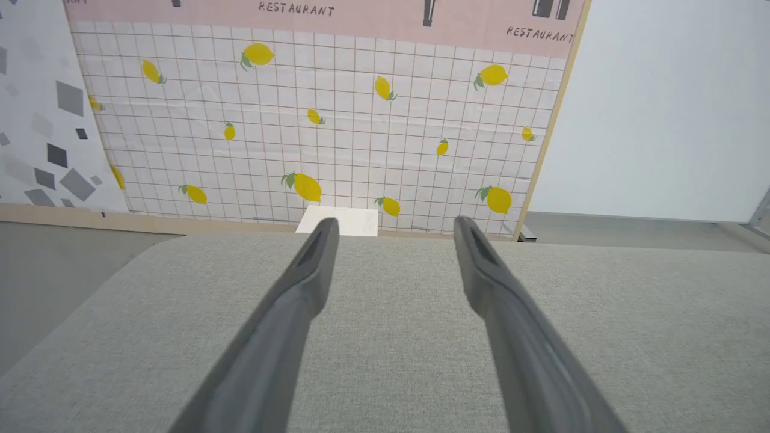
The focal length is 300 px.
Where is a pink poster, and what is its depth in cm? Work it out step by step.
Position in the image: (281, 106)
Edge pixels: (96, 118), (550, 118)
Apparent size = 550 - 96 = 454 px
Physical size ≈ 125.9 cm
Distance = focal length × physical size / apparent size = 300 × 125.9 / 454 = 83.2 cm
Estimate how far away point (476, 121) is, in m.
0.815
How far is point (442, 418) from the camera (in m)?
0.203
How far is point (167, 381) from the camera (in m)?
0.217
